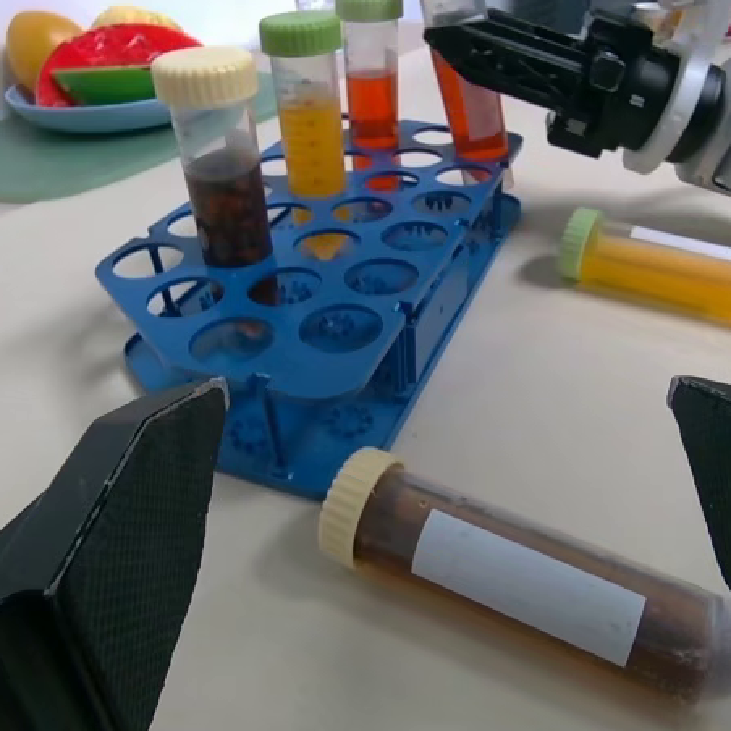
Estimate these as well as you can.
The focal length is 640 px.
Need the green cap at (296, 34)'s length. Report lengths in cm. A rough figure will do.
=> 3 centimetres.
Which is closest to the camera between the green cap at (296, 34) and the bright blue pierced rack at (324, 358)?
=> The bright blue pierced rack.
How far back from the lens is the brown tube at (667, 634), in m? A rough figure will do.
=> 0.15 metres.
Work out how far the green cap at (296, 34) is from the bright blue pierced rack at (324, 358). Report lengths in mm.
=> 144 millimetres.
